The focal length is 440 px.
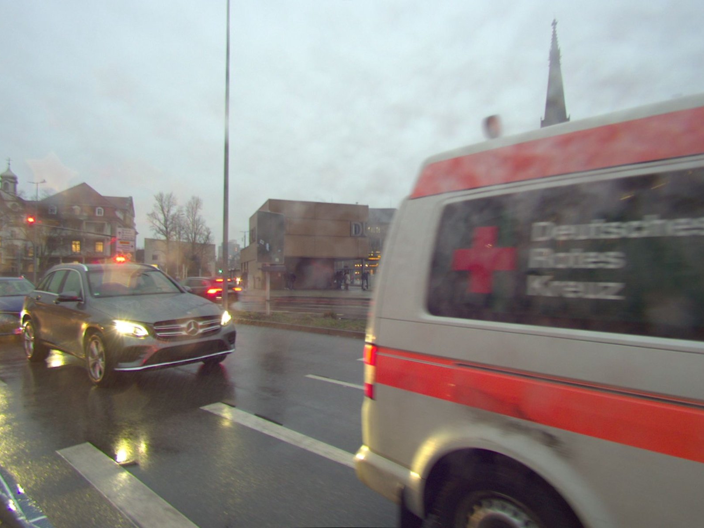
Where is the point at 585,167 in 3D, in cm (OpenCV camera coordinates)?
(88, -35, 166)

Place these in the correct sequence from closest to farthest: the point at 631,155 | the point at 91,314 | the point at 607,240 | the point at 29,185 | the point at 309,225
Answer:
the point at 607,240
the point at 631,155
the point at 91,314
the point at 309,225
the point at 29,185

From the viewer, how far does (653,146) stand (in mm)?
1547

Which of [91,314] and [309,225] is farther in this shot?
[309,225]

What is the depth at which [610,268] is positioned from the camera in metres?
1.43

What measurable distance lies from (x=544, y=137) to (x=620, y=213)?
582 mm

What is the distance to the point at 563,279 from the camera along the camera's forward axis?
1520mm

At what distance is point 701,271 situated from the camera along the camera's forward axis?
1435 millimetres

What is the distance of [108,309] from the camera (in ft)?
18.7

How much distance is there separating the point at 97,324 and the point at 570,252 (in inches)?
225

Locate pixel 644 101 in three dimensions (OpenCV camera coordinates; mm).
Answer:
(1080, -584, 1626)

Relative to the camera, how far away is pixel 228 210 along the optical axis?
15.4 m

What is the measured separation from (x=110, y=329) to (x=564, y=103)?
18.8ft

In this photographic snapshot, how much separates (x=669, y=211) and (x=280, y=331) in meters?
10.0

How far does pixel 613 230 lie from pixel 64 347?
297 inches

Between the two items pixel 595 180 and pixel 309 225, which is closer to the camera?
pixel 595 180

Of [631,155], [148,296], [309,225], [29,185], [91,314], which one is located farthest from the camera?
[29,185]

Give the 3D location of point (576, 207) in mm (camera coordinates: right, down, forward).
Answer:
(754, -186, 1481)

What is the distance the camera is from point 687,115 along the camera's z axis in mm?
1532

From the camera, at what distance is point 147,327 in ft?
18.1

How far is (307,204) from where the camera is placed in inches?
1490

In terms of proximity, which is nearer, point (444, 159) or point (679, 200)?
point (679, 200)

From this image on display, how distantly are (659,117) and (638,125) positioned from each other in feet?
0.22
